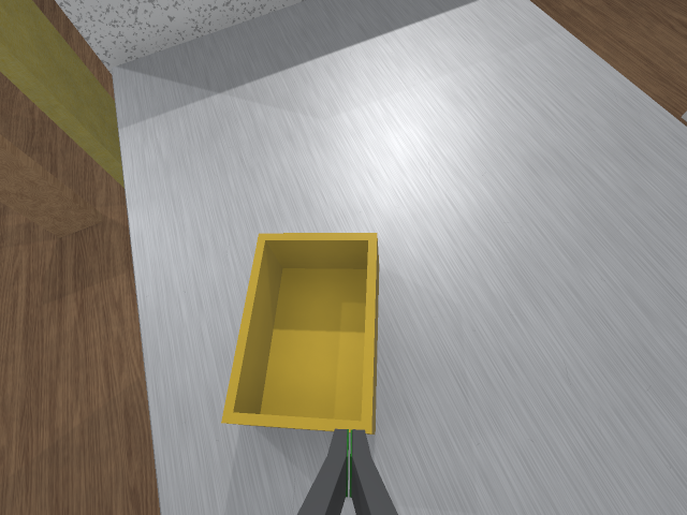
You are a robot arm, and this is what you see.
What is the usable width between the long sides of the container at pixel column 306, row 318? ~0.082 m
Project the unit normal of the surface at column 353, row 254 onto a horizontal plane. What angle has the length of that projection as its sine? ~90°
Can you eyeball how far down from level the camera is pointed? ~62°
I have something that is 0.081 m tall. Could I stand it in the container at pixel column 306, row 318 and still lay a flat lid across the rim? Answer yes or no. No
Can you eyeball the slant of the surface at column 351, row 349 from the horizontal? ~0°
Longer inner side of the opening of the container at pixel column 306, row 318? ~0.125 m
